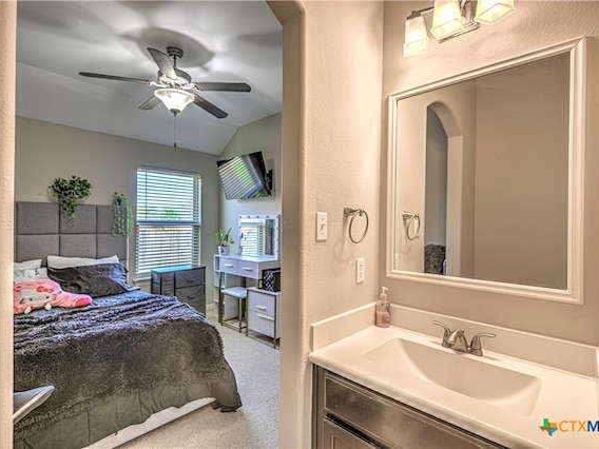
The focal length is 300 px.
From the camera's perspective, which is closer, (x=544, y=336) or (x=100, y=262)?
(x=544, y=336)

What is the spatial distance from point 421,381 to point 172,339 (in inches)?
68.7

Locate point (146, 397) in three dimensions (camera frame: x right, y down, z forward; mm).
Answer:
(-1015, 1145, 1977)

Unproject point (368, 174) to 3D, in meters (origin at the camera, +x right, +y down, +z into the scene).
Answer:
(0.36, -0.26, 1.58)

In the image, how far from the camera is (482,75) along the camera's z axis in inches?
54.4

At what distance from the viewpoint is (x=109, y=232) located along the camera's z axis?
3755mm

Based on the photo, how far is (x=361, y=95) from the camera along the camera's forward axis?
1520 mm

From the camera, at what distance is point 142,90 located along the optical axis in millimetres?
3324

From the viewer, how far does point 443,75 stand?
4.87 ft

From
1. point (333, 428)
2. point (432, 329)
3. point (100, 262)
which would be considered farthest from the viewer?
point (100, 262)

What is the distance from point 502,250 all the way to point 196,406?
89.2 inches

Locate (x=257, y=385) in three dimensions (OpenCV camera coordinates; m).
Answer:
(-0.37, 1.43, 2.68)

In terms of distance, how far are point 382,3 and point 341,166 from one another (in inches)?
39.8

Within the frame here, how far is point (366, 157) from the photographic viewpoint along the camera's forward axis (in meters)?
1.57

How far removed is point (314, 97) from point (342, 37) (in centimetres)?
39

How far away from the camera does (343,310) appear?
1.42 meters

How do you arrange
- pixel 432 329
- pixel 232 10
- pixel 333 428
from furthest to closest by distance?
pixel 232 10
pixel 432 329
pixel 333 428

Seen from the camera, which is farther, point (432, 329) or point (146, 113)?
point (146, 113)

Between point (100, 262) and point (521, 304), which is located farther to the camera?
point (100, 262)

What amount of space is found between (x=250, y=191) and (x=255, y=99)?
1.23m

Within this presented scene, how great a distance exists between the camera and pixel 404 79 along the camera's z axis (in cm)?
160

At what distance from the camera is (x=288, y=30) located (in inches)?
48.6

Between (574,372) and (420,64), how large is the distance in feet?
4.82
